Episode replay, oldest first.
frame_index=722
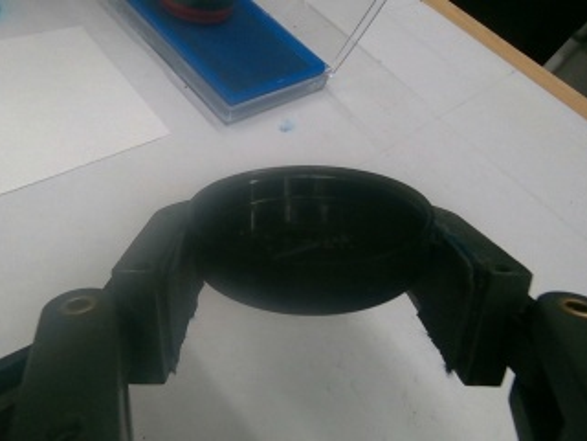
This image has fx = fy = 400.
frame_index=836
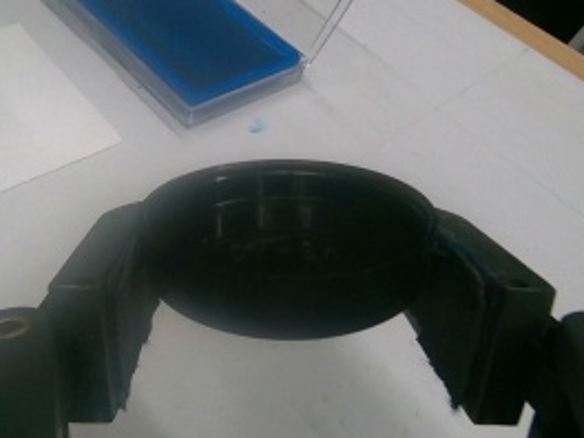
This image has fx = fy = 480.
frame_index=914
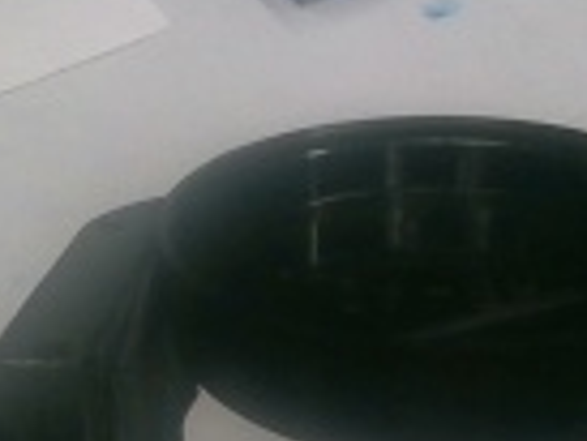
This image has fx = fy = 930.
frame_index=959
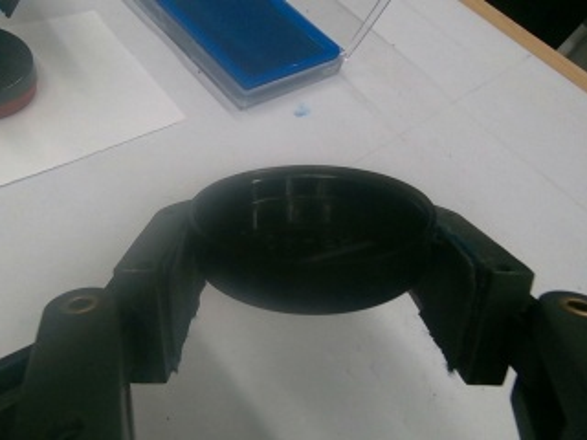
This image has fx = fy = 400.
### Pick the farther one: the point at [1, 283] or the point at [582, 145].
The point at [582, 145].

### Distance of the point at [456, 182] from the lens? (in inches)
Around 9.7 inches.

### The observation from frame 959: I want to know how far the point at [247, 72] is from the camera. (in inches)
Around 8.9 inches.

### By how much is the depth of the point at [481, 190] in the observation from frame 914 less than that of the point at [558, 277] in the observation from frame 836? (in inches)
6.1 inches.

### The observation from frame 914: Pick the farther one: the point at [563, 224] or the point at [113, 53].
The point at [113, 53].

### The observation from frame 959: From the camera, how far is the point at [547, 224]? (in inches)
Around 9.8 inches.

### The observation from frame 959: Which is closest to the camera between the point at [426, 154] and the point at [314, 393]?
The point at [314, 393].

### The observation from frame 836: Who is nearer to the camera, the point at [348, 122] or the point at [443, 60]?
The point at [348, 122].

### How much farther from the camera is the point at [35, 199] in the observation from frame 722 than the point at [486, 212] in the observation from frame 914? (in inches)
3.0 inches.

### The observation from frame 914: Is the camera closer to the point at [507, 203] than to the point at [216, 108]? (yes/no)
Yes.

